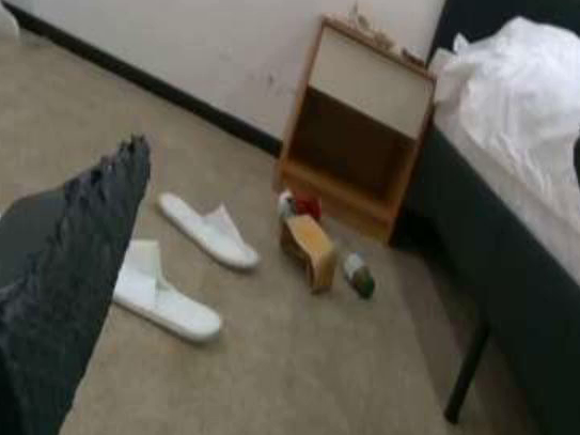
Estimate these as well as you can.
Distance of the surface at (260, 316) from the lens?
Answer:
About 105 centimetres.
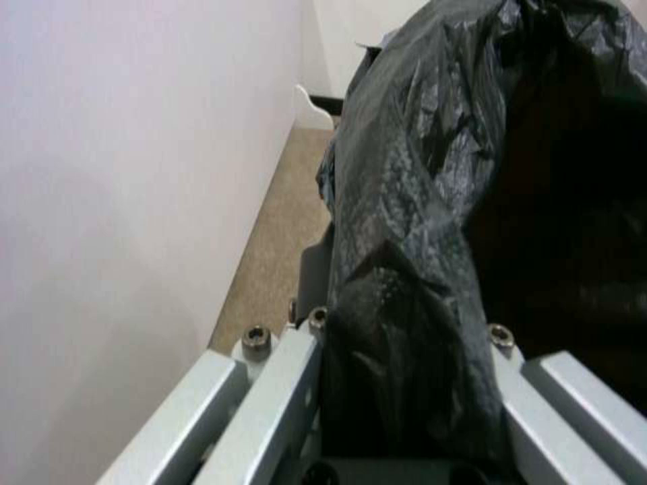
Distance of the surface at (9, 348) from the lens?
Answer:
About 20 centimetres.
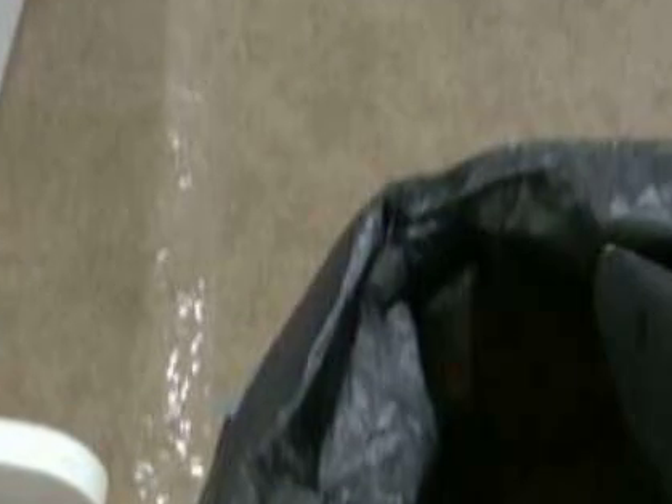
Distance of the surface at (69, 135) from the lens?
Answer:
About 69 centimetres.
